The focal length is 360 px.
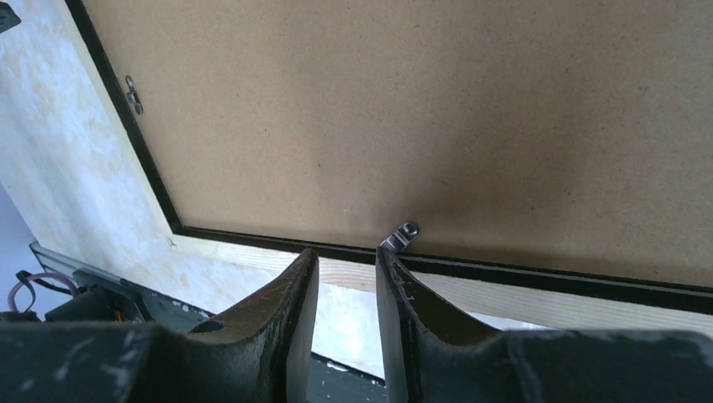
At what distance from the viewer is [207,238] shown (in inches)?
9.10

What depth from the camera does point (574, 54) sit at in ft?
0.310

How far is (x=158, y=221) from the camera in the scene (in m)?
0.255

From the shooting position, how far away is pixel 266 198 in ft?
0.623

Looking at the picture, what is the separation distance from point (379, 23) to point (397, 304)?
91mm

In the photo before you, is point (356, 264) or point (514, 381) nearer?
point (514, 381)

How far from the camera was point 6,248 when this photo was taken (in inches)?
24.47

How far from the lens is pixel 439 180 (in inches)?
5.14

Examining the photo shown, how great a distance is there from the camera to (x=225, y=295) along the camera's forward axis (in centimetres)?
29.6

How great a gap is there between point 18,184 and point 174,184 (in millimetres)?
452

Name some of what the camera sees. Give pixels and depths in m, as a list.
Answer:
- small silver metal turn clip (401, 238): 0.148 m

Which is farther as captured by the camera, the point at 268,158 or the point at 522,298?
the point at 268,158

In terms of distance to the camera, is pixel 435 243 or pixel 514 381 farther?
pixel 435 243

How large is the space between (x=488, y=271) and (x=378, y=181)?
5.3cm

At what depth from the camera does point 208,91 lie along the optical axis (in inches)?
7.06

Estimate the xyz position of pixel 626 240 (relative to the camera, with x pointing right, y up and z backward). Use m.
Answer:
(0.080, -0.011, -0.106)

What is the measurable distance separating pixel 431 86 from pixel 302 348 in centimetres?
9.0

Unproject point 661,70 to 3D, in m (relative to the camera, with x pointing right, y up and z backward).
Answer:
(0.075, 0.033, -0.088)
